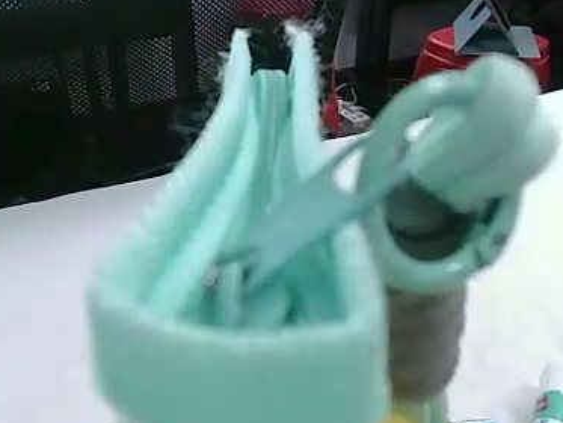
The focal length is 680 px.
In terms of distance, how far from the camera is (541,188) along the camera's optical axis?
0.477 m

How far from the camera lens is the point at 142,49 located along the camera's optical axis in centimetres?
58.8

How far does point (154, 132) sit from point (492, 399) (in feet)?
1.410

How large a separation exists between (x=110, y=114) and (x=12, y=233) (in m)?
0.212

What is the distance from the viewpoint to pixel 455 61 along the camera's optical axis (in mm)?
1638

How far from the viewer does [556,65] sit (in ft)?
5.207

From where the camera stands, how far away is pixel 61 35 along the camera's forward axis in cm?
55.2

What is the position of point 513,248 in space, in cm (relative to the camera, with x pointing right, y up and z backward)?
(14.2, -2.3, -41.8)

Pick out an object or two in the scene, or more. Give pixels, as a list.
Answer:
- pouch [243,342]

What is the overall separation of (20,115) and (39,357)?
0.310m

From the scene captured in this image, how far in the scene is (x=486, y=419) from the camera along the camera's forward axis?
307 millimetres

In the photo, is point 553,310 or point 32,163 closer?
point 553,310

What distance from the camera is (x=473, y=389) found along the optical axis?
323 mm

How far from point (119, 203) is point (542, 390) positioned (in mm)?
291

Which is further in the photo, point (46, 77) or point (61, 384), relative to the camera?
point (46, 77)

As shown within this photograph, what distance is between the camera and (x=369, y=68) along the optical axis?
1957 millimetres

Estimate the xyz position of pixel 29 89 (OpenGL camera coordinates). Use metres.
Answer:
(-0.212, 0.102, -0.578)

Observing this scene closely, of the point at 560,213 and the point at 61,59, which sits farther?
the point at 61,59
